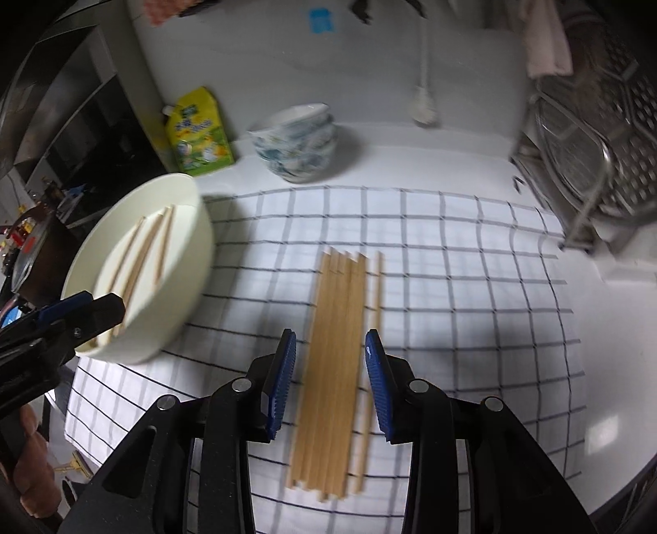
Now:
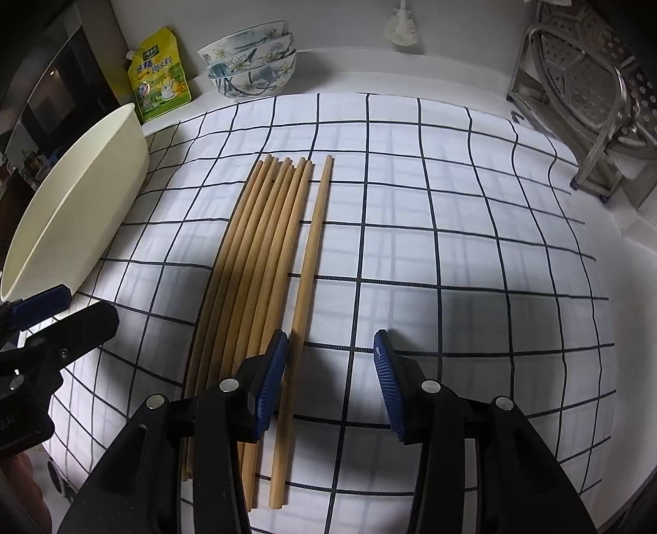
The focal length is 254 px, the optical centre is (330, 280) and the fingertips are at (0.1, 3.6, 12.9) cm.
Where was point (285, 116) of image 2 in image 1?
[336, 208]
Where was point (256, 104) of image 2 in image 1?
[308, 192]
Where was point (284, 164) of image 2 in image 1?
[346, 258]
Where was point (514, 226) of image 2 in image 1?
[508, 300]
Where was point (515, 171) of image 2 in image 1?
[512, 249]
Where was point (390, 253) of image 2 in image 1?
[425, 330]
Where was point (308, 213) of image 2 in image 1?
[370, 301]
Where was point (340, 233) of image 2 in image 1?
[392, 316]
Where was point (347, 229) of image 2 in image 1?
[397, 313]
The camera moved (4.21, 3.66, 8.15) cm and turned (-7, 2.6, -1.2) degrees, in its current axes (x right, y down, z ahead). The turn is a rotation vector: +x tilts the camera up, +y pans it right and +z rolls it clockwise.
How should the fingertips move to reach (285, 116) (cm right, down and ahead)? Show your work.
Match in image 1: (336, 208)
Lens distortion: too large to triangulate
Depth ≈ 21.0 cm
Right of the camera ≈ -4.5 cm
Down from the camera ≈ -16.2 cm
Offset = (right, down, depth) - fingertips = (-4.5, -16.2, 21.0) - (0.1, 3.6, 12.9) = (-4.6, -19.8, 8.1) cm
Between the fingers? no
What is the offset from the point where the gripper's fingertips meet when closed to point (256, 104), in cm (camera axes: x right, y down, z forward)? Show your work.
Match in image 1: (308, 192)
Lens distortion: too large to triangulate
Depth ≈ 21.4 cm
Right of the camera ≈ -7.9 cm
Down from the camera ≈ -18.8 cm
Offset = (right, down, depth) - fingertips = (-7.9, -18.8, 21.4) - (0.1, 3.6, 12.9) = (-8.0, -22.4, 8.5) cm
Between the fingers? no
